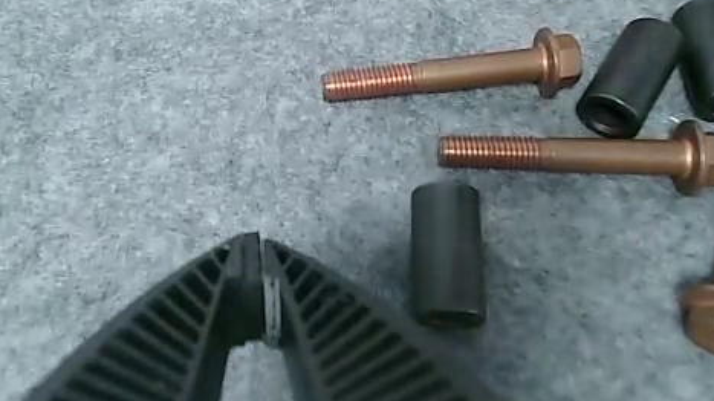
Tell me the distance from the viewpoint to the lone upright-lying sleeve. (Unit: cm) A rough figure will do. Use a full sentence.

Measured from the camera, the lone upright-lying sleeve is 14 cm away.

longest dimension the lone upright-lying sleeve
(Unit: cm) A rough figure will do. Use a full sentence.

The real-world length of the lone upright-lying sleeve comes to approximately 3 cm.

